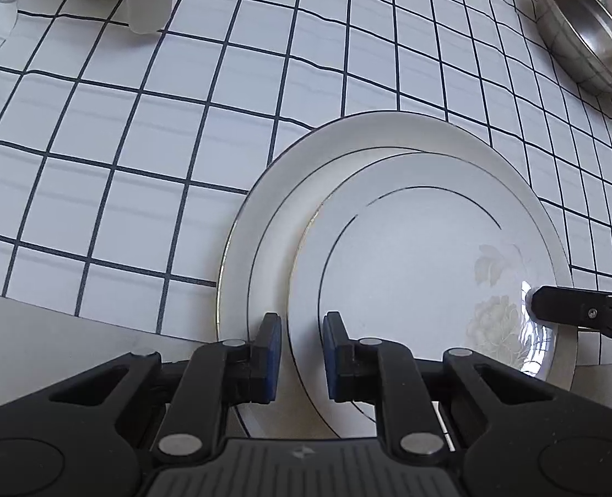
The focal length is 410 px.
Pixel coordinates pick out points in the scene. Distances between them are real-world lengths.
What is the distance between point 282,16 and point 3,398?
27.0 cm

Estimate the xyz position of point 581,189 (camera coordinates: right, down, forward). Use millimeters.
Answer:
(236, -47, 293)

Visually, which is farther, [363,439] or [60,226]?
[60,226]

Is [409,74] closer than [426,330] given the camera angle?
No

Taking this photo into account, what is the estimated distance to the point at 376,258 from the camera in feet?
0.602

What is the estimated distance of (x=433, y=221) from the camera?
19.4 cm

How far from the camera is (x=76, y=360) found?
0.156m

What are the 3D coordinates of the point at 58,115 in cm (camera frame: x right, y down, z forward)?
(-12.9, -6.8, 17.9)

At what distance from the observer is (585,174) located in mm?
301

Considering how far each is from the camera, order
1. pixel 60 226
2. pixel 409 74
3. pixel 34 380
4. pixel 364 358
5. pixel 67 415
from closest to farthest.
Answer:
pixel 67 415
pixel 364 358
pixel 34 380
pixel 60 226
pixel 409 74

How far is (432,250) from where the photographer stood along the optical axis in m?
0.193

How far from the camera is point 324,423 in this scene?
0.159 metres

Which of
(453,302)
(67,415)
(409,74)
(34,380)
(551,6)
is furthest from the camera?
(551,6)

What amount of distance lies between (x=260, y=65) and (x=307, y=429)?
0.637 feet

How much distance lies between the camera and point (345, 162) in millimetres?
179

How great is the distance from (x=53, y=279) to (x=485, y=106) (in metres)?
0.300

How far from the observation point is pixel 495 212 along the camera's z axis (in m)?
0.201

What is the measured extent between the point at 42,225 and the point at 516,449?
19.6 cm

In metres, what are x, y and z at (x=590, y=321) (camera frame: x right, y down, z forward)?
(0.149, 0.040, 0.177)

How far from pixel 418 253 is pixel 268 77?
12.9 cm

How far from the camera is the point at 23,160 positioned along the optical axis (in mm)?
168

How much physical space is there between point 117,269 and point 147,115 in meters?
0.082
